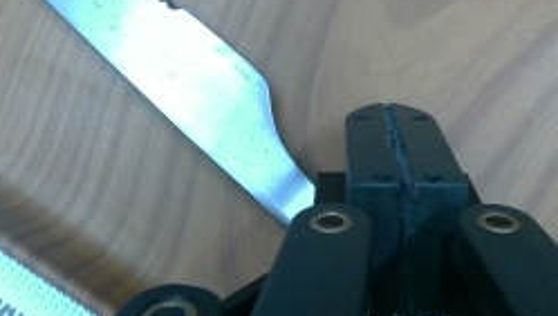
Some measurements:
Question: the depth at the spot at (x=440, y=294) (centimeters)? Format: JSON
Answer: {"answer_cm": 7.8}

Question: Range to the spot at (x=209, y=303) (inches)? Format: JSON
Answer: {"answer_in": 2.5}

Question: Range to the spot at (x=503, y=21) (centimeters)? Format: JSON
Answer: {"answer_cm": 11.1}

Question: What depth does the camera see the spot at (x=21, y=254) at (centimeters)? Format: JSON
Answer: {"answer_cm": 10.8}

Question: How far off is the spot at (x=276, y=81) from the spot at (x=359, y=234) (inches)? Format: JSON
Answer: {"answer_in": 2.2}

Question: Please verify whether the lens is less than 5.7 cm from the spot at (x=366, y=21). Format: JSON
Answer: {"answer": false}

